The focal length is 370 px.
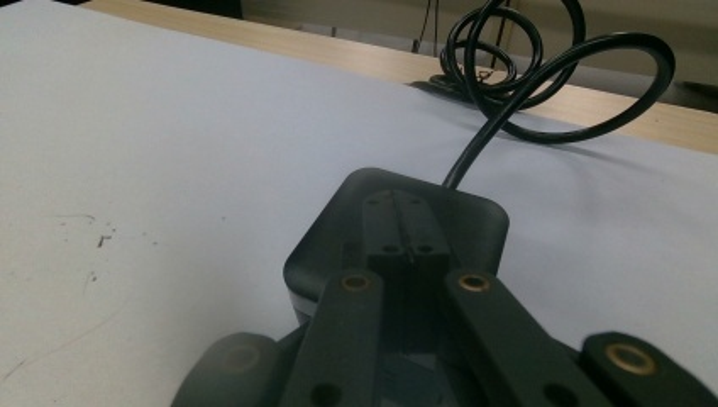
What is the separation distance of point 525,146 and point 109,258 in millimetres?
248

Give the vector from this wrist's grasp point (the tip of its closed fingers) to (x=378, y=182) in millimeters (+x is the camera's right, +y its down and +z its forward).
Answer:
(-2, -14, 13)

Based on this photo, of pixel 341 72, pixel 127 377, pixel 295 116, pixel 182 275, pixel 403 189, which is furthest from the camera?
pixel 341 72

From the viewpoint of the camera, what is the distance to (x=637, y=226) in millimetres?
189

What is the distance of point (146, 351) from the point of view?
0.151 meters

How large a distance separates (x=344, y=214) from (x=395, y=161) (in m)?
0.120

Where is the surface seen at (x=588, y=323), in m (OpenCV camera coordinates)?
(0.098, 0.051, 0.155)

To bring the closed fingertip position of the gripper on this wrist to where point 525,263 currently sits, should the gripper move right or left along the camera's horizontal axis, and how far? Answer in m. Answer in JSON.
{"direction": "right", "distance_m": 0.072}

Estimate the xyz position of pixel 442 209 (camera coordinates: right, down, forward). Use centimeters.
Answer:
(2.9, 0.2, 12.5)

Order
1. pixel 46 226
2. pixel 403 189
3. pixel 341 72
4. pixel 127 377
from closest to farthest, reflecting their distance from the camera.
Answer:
pixel 403 189 → pixel 127 377 → pixel 46 226 → pixel 341 72

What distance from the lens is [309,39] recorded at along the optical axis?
0.404m

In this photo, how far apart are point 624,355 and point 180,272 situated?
17.7 cm

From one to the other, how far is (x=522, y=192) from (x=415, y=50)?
1220 millimetres

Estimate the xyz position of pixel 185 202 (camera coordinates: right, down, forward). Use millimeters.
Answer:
(-99, 0, 211)

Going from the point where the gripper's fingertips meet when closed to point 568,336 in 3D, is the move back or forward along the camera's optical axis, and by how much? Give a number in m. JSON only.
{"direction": "forward", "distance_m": 0.039}

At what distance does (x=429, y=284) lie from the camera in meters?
0.077

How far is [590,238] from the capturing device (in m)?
0.185

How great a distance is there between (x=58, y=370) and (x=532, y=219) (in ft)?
0.742

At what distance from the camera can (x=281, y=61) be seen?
331 mm

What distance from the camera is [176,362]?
0.484 feet

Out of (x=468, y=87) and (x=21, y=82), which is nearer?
(x=468, y=87)

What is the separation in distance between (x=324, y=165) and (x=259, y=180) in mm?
40

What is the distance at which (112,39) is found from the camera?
1.250 feet

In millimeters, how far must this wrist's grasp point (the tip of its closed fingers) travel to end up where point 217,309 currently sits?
97

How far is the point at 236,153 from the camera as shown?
242 millimetres

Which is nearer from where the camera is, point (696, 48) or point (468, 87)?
point (468, 87)
